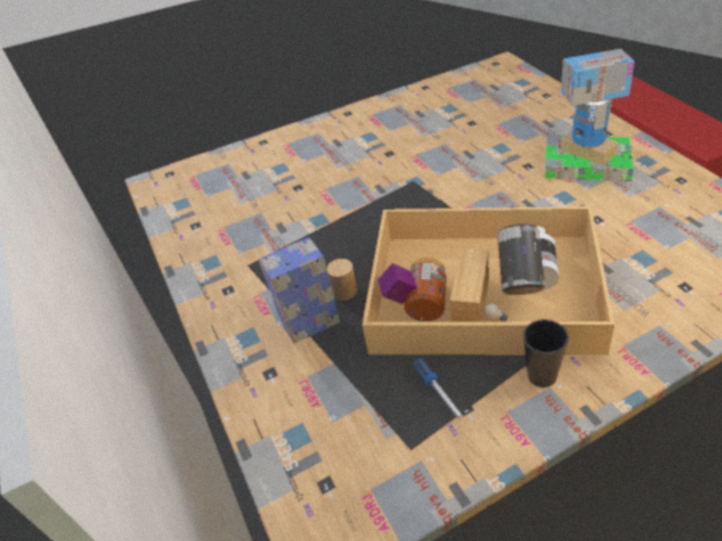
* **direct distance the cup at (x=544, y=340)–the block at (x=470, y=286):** 157 mm
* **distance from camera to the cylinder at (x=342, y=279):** 1142 mm
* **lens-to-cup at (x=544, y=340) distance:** 968 mm
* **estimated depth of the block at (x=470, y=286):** 1046 mm
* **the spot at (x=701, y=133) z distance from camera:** 1931 mm
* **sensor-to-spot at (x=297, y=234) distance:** 1340 mm
